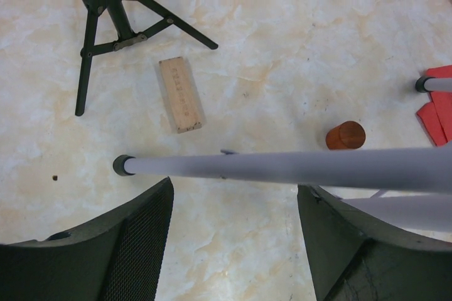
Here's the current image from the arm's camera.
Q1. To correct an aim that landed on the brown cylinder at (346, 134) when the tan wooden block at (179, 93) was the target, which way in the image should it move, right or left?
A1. Left

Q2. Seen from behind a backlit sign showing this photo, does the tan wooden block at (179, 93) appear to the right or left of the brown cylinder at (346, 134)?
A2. Right

